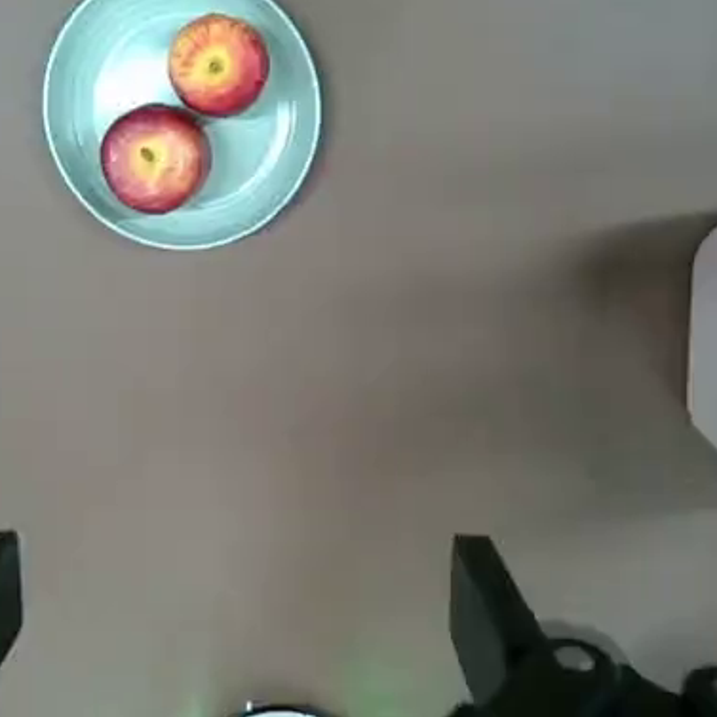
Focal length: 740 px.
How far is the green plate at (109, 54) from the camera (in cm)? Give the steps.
True size ≈ 19.8 cm
Opposite edges: (44, 106), (320, 106)
Size in pixels = 320 − 44 = 276 px
Depth = focal length × true size ÷ size in pixels = 740 × 19.8 ÷ 276 = 53.1 cm
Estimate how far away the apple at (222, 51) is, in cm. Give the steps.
True size ≈ 6.5 cm
Opposite edges: (202, 113), (234, 17)
Size in pixels = √((234 − 202)² + (113 − 17)²) = 101 px
Depth = focal length × true size ÷ size in pixels = 740 × 6.5 ÷ 101 = 47.6 cm
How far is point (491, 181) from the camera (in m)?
0.57
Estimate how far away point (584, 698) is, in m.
0.09
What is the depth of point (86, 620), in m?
0.67
